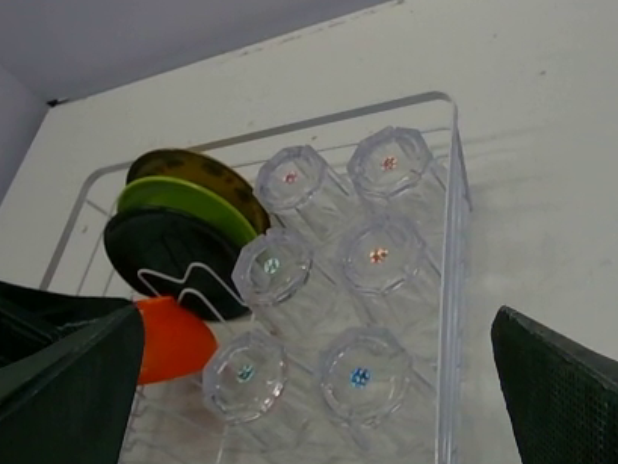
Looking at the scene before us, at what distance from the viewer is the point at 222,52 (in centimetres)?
90.8

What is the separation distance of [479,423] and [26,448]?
1.253ft

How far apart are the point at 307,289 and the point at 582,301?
202 mm

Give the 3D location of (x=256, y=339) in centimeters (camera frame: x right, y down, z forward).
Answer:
(-3.6, 7.4, 41.0)

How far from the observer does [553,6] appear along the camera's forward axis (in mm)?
598

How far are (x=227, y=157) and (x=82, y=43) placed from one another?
398 mm

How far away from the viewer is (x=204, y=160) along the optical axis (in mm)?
518

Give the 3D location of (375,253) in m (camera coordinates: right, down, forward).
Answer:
(0.045, 0.014, 0.405)

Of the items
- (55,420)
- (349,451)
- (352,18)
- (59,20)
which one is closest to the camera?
(55,420)

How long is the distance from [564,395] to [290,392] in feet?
0.952

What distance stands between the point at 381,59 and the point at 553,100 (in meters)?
0.216

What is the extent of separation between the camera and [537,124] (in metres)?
0.533

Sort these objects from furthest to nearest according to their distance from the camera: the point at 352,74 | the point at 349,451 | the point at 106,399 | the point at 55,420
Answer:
the point at 352,74 → the point at 349,451 → the point at 106,399 → the point at 55,420

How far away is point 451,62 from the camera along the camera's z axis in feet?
2.050

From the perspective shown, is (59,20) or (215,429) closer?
(215,429)

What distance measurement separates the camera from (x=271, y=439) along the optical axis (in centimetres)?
40.8

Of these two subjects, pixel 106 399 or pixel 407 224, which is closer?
pixel 106 399

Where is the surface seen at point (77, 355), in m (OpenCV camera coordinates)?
(-0.042, 0.023, 0.110)

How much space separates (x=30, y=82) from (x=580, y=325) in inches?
38.28

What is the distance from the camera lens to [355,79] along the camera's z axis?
26.94 inches

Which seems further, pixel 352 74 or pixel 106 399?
pixel 352 74

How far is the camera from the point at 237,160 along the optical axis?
0.707 meters

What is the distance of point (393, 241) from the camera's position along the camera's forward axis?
40.4 cm
